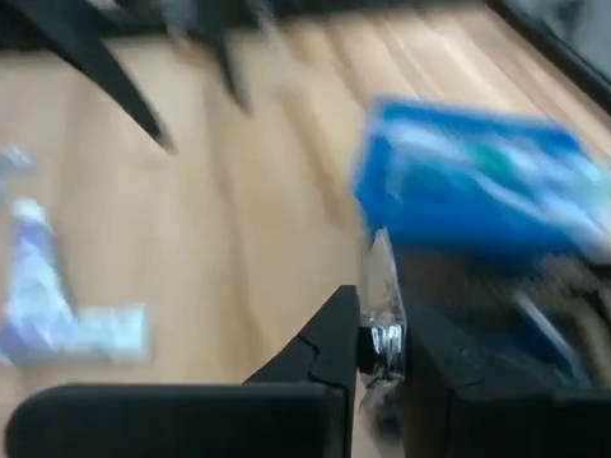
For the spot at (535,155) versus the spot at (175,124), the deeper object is the spot at (175,124).
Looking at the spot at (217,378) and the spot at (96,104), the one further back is the spot at (96,104).
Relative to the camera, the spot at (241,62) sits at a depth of 47.3 centimeters.
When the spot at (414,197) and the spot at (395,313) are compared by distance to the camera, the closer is the spot at (395,313).
